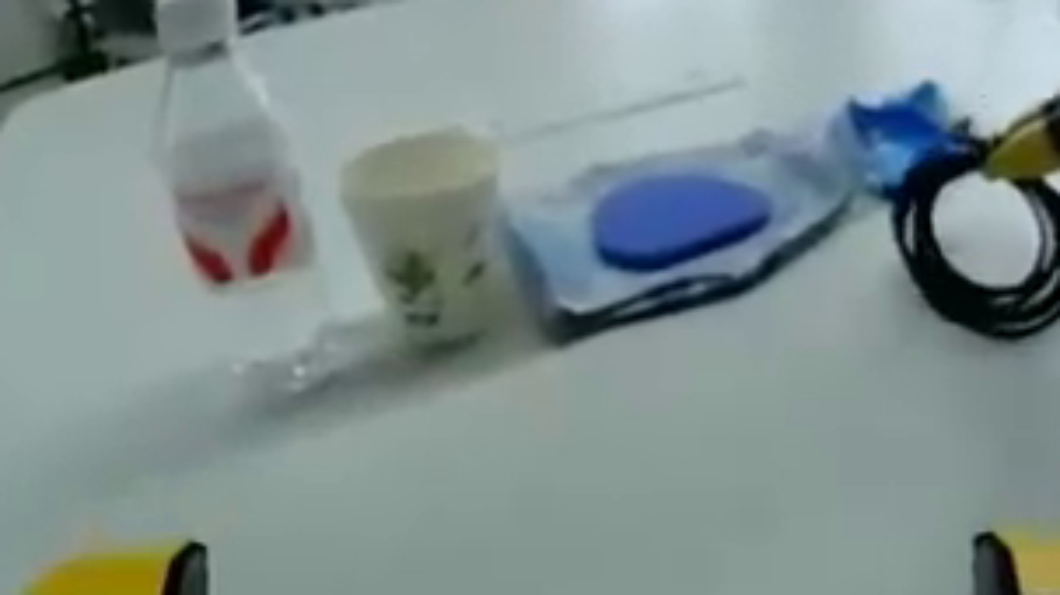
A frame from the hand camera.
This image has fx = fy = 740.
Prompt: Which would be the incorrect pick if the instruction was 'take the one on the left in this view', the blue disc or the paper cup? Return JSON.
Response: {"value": "the blue disc"}

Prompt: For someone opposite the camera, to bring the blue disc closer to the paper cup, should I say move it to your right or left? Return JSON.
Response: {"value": "right"}

